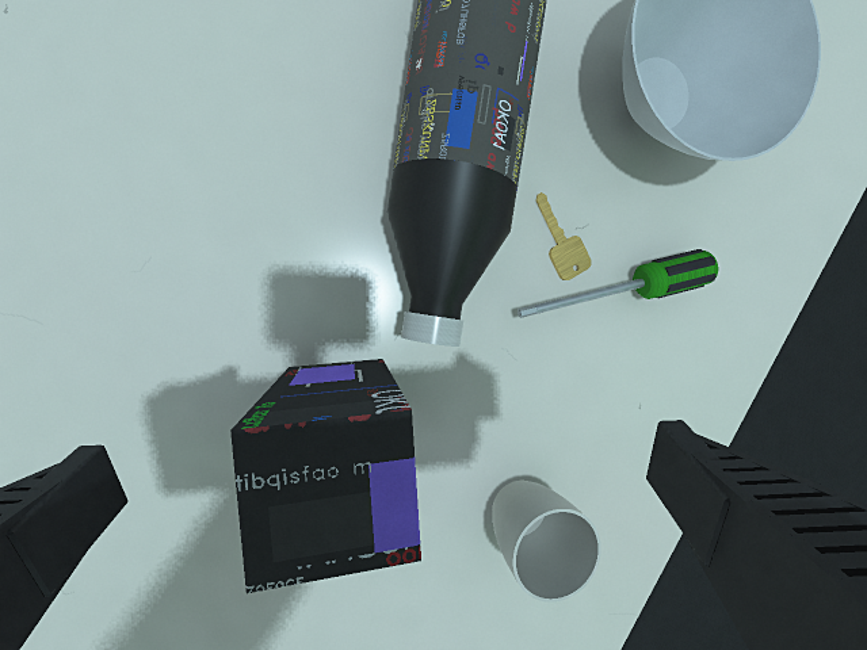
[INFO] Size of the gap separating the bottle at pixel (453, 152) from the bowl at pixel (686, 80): 41 millimeters
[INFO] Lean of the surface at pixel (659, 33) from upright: 39°
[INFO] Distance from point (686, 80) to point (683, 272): 124 millimeters
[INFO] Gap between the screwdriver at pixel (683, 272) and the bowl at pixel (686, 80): 54 millimeters
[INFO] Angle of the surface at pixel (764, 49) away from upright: 32°
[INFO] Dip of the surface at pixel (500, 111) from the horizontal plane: 17°
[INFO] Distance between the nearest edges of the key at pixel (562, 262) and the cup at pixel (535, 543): 122 millimeters
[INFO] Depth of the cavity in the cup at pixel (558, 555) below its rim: 46 millimeters
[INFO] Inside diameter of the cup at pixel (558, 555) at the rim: 45 millimeters
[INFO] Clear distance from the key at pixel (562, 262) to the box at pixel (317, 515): 117 millimeters
